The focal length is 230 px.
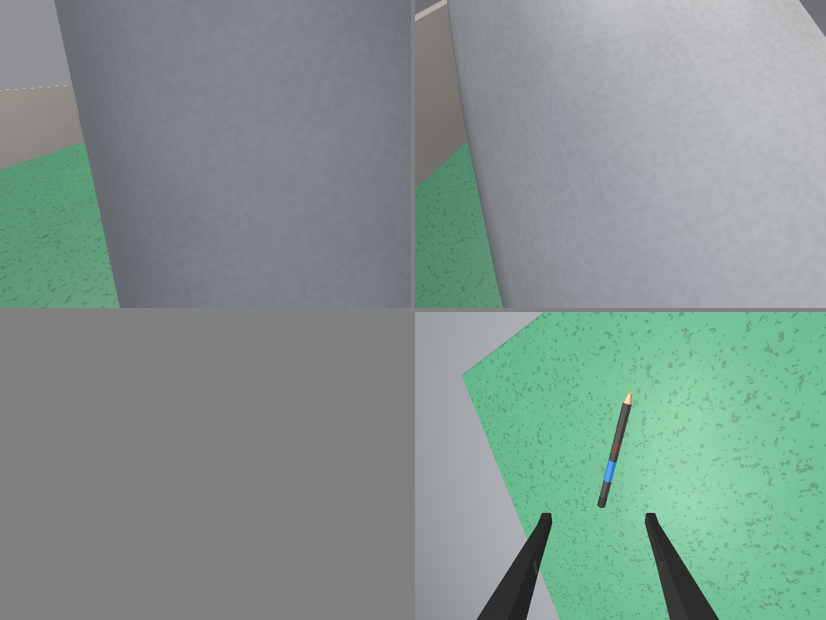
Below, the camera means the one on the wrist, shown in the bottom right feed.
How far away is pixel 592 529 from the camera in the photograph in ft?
0.863

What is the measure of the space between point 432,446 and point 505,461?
1.497m

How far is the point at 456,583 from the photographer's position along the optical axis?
1.651 meters

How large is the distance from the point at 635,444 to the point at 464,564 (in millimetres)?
1906

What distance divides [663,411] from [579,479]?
0.378 feet

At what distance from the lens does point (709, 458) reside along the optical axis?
20.2 cm

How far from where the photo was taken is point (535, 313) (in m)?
0.921

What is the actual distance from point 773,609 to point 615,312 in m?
0.300

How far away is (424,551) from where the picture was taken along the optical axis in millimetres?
1716

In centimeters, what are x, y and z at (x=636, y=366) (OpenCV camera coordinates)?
(1.3, -8.8, 20.6)

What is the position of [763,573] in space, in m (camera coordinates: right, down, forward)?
(0.127, 0.096, 0.209)

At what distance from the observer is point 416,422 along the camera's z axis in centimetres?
136.1

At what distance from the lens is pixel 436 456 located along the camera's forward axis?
136.9 cm

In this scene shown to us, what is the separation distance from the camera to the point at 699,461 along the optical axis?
206mm

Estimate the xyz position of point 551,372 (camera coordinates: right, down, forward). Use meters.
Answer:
(-0.072, -0.097, 0.235)

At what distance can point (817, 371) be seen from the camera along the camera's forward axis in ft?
0.549
